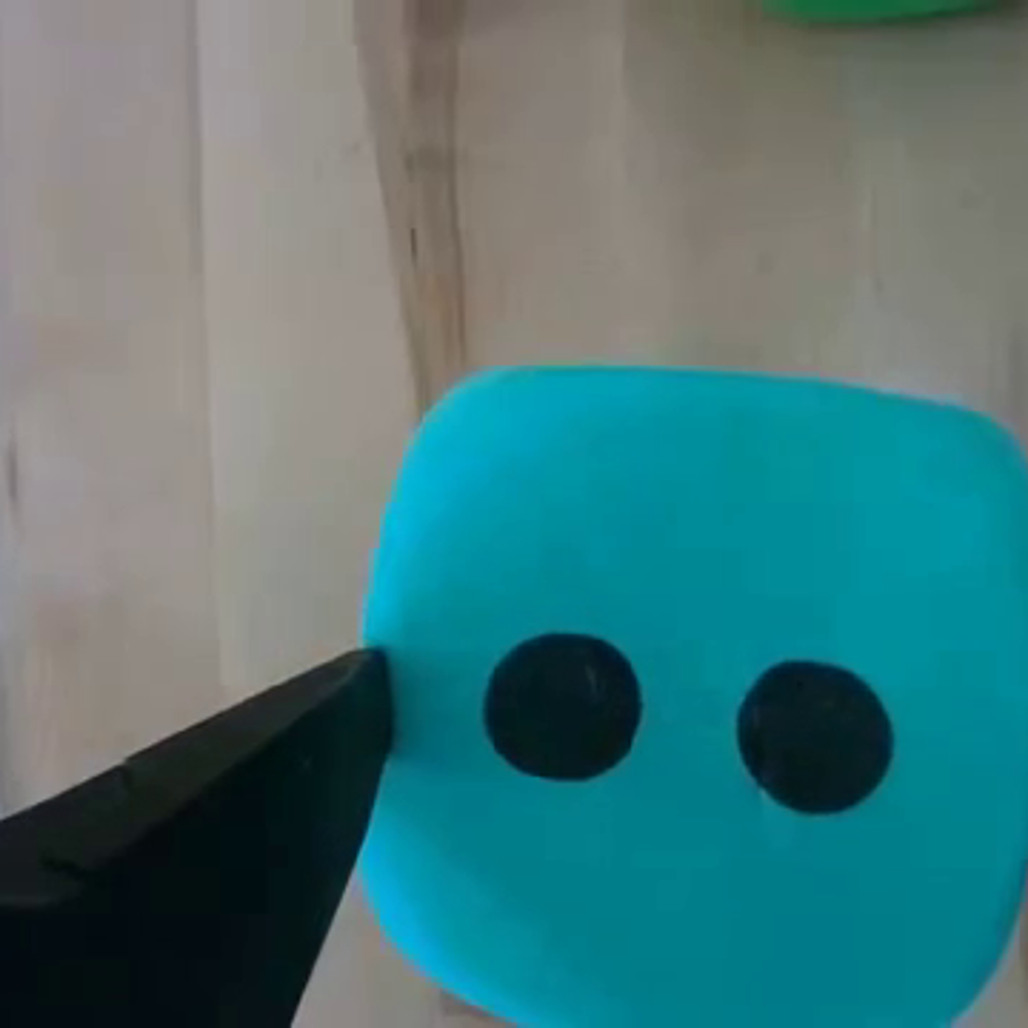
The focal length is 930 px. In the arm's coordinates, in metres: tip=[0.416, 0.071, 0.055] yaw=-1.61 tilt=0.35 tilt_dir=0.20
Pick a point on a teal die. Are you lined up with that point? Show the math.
Teal die: pixel (715, 572)
Spot straight below the gripper: (724, 683)
Gap right in the picture ≈ -0.001 m
Gap up in the picture ≈ 0.013 m
Picture right, in the arm's axes = (cos(yaw), sin(yaw)) = (cos(-1.61), sin(-1.61)) = (-0.039, -0.999)
Picture up, in the arm's axes = (-sin(yaw), cos(yaw)) = (0.999, -0.039)
Move = gap right * picture right + gap up * picture up = -0.001 * (-0.039, -0.999) + 0.013 * (0.999, -0.039) = (0.013, 0.000) m
Goal = tip + move = (0.416, 0.071) + (0.013, 0.000) = (0.429, 0.071) m
Distance to move = sqrt(0.013^2 + 0.000^2) = 0.013 m
Lined up (within 0.02 m)? 0.013 < 0.02, so yes
